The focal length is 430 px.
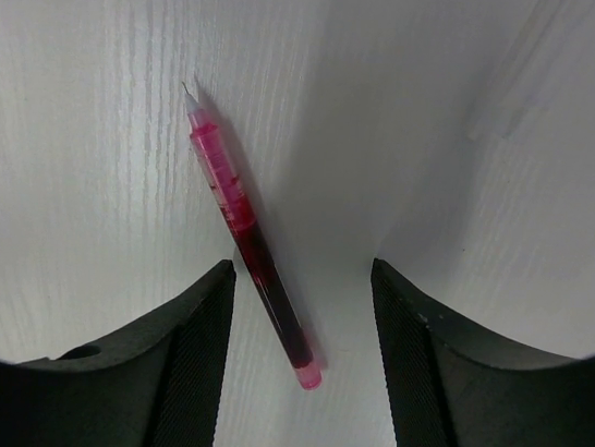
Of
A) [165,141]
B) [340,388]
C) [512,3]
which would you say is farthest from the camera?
[340,388]

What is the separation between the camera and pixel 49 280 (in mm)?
168

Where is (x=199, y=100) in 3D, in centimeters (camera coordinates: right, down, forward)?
(-3.0, -3.7, 13.0)

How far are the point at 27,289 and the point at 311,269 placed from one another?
11.4 centimetres

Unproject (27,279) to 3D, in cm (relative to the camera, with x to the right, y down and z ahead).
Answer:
(-10.6, 2.2, 16.9)

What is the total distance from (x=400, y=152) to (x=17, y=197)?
0.437ft

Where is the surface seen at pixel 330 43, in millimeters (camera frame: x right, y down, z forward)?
(9, -51, 118)

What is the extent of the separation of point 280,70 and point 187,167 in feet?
0.145

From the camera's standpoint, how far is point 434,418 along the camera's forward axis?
0.075 m

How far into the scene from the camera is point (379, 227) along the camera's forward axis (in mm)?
144

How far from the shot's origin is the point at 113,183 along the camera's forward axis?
145 mm

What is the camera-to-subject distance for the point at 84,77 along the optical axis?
129 mm

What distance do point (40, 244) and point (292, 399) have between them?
120 millimetres

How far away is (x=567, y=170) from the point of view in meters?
0.130

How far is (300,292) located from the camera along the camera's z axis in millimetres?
160

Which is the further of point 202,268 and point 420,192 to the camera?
point 202,268

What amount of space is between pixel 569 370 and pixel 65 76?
0.473ft

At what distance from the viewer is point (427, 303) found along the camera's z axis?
10.3 cm

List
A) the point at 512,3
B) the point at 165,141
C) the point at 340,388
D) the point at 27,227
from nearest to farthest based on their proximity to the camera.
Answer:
the point at 512,3 → the point at 165,141 → the point at 27,227 → the point at 340,388

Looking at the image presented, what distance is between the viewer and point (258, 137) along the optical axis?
0.133 m

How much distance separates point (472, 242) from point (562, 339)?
0.059 meters

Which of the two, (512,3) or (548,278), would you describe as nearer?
(512,3)

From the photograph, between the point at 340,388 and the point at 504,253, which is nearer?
the point at 504,253
